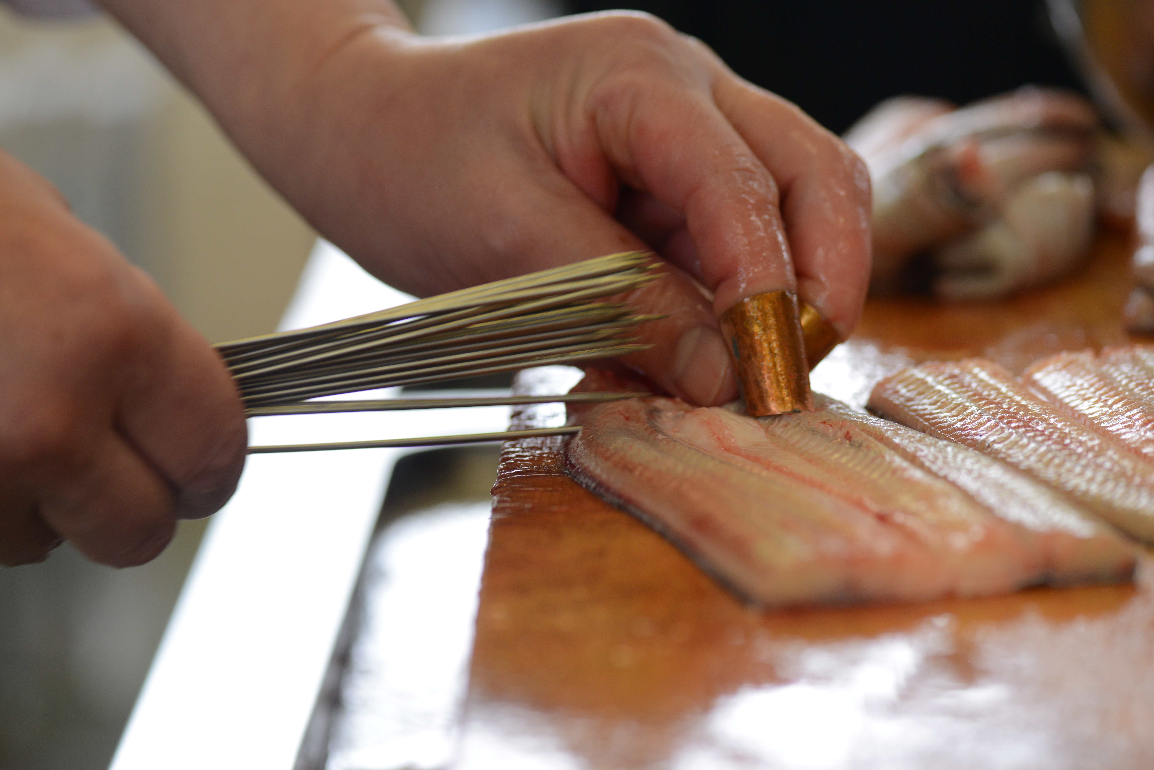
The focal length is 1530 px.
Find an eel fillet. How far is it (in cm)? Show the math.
Pixel: (834, 504)
Endpoints: (567, 454), (1130, 560)
Apparent span = √((1130 − 567)² + (560 − 454)²) = 573 px
True span ≈ 11.5 cm
Distance = focal length × true span / apparent span = 1530 × 11.5 / 573 = 30.7 cm
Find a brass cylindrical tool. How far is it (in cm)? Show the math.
Pixel: (769, 353)
Endpoints: (757, 294), (781, 413)
Apparent span = √((781 − 757)² + (413 − 294)²) = 121 px
True span ≈ 2.9 cm
Distance = focal length × true span / apparent span = 1530 × 2.9 / 121 = 36.7 cm
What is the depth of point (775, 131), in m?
0.39
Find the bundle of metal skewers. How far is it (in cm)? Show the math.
Pixel: (448, 345)
Endpoints: (240, 390), (656, 317)
Apparent span = √((656 − 240)² + (390 − 317)²) = 422 px
True span ≈ 9.5 cm
Distance = focal length × true span / apparent span = 1530 × 9.5 / 422 = 34.4 cm
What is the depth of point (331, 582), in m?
0.42
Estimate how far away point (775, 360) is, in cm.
36.0
